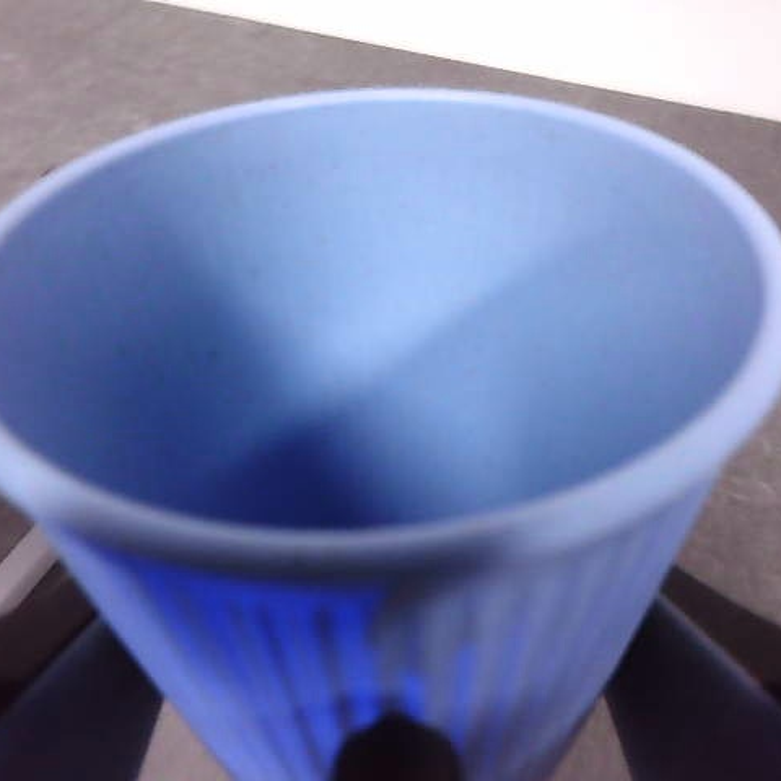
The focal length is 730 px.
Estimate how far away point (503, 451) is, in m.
0.127
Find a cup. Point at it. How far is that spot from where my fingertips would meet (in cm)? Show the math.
Where the fingertips would meet: pixel (385, 529), depth: about 13.4 cm
Cup: pixel (373, 409), depth: about 13.1 cm
Ahead = object depth - fingertip depth = 13.1 - 13.4 = -0.3 cm
Right of the fingertips: about -0.2 cm
Down from the fingertips: about -2.2 cm
Total distance = sqrt(ahead^2 + right^2 + down^2) = sqrt((-0.3)^2 + (-0.2)^2 + (-2.2)^2) = 2.2 cm
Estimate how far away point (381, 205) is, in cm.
11.4
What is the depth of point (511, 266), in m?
0.113
